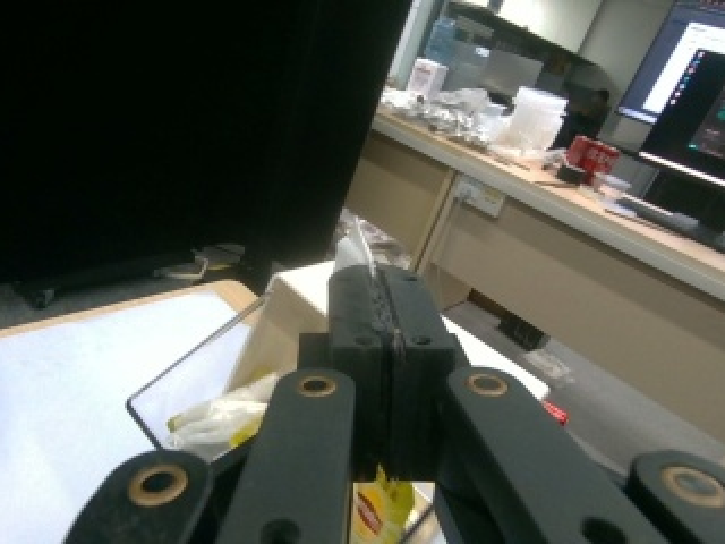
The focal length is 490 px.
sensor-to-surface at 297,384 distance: 0.07m
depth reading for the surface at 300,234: 1.50m
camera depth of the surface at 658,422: 1.96m
